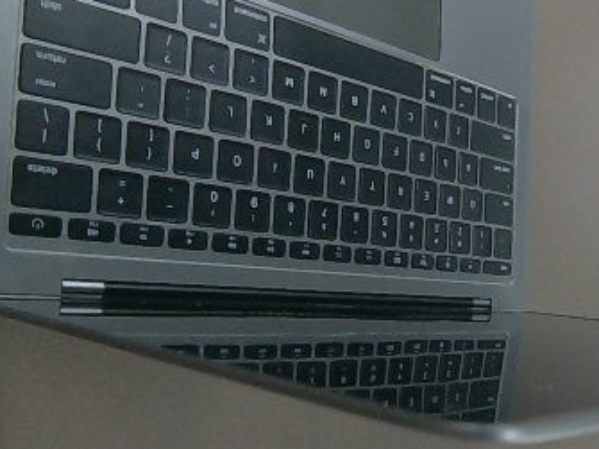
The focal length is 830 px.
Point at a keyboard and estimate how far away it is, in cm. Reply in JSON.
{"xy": [194, 122], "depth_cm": 31.8}
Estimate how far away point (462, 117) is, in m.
0.438
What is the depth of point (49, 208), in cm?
27.7
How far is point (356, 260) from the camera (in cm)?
38.0
